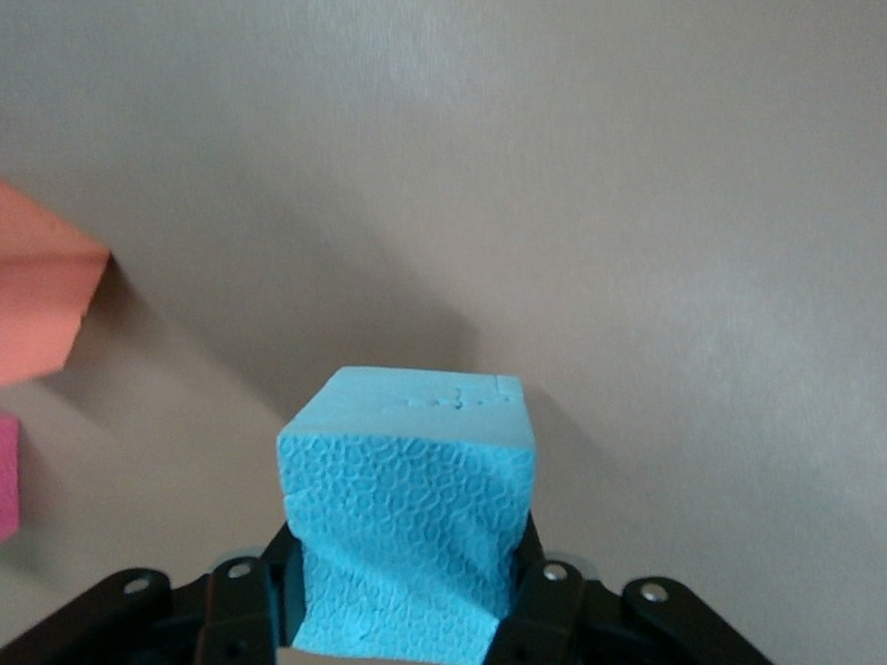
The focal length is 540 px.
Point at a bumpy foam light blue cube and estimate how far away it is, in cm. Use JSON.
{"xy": [408, 464], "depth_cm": 11.8}
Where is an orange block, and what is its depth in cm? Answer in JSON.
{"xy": [53, 263], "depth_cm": 19.0}
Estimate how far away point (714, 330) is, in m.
0.195
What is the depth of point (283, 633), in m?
0.124
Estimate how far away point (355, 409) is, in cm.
13.4
